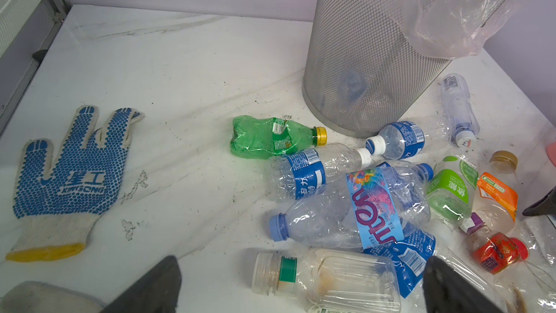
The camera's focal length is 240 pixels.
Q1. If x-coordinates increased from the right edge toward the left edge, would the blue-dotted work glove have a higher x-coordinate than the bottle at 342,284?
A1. yes

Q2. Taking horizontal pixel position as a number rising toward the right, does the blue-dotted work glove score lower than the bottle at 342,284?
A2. yes

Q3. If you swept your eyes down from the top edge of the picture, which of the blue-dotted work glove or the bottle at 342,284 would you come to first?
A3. the blue-dotted work glove

